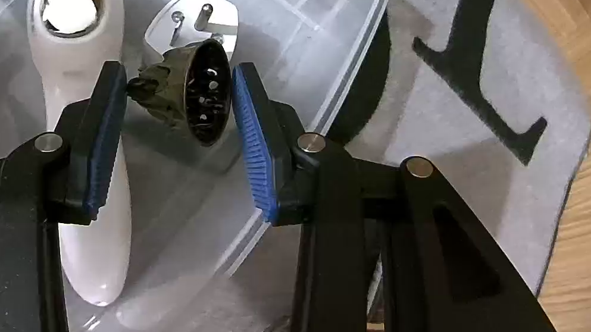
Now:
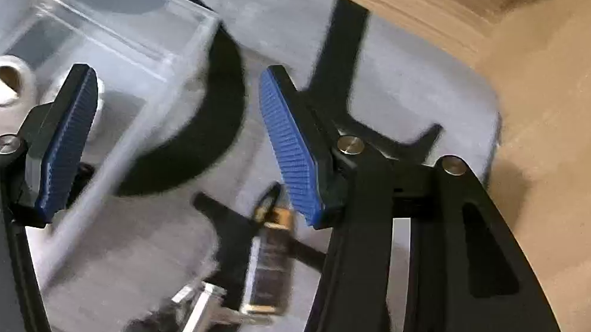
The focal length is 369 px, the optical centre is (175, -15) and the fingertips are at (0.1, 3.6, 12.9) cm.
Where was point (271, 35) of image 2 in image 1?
out of view
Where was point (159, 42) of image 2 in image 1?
out of view
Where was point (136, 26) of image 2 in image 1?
out of view
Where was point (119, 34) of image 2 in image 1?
out of view
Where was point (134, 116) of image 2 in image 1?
[259, 60]
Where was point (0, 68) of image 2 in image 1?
out of view
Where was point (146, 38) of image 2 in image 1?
out of view
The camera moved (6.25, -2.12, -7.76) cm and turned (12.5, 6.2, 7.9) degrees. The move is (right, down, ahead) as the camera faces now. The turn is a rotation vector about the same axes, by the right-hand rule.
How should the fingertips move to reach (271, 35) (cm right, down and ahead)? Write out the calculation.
Same point in image 1: out of view, so can't triangulate
Depth by eye ~ 32.7 cm
Right of the camera ~ 8.8 cm
Down from the camera ~ 4.6 cm
Offset = (right, down, depth) - fingertips = (8.8, 4.6, 32.7) - (0.1, 3.6, 12.9) = (8.7, 1.0, 19.8) cm
Between the fingers? no
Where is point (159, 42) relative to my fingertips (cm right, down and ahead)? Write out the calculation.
Same point in image 1: out of view, so can't triangulate
Depth by eye ~ 28.0 cm
Right of the camera = (x - centre x) * depth / focal length = (159 - 175) * 28.0 / 369 = -1.2 cm
Down from the camera = (y - centre y) * depth / focal length = (42 - (-15)) * 28.0 / 369 = 4.3 cm
Offset = (right, down, depth) - fingertips = (-1.2, 4.3, 28.0) - (0.1, 3.6, 12.9) = (-1.3, 0.7, 15.1) cm
Between the fingers? no
